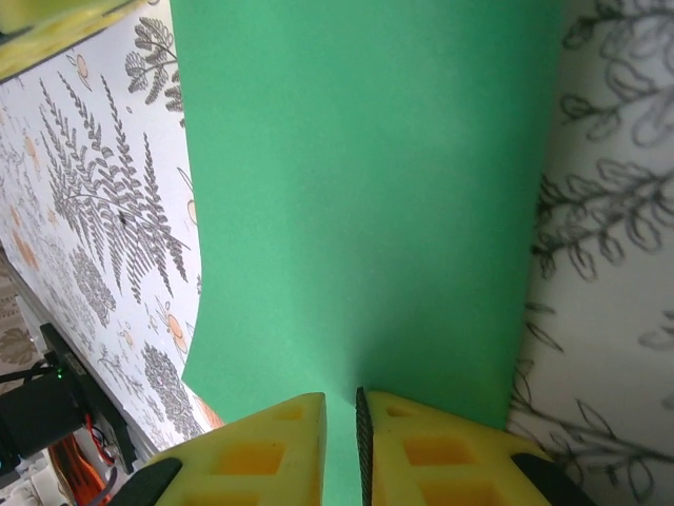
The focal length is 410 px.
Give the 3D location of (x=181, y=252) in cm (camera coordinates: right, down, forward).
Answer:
(-5.3, 0.0, 13.7)

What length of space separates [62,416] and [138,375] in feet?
0.656

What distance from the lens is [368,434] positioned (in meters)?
0.076

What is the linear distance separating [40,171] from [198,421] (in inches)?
6.73

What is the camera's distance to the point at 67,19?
7.0 cm

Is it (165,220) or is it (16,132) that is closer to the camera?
(165,220)

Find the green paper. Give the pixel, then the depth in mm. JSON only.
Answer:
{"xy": [369, 190], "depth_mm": 74}

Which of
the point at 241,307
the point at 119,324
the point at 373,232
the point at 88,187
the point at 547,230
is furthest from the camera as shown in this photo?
the point at 119,324

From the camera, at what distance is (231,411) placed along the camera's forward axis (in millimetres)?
150

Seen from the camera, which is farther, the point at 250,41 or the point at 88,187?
the point at 88,187

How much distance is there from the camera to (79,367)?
377mm

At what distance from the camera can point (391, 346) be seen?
83 millimetres

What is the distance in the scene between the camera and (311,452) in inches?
2.51

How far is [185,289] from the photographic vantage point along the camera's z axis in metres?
0.145

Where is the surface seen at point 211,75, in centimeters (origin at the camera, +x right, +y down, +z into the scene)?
(-2.9, -4.0, 9.1)

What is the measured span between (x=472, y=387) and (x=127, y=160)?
0.132 m

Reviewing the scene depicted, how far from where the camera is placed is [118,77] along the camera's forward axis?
12.4cm
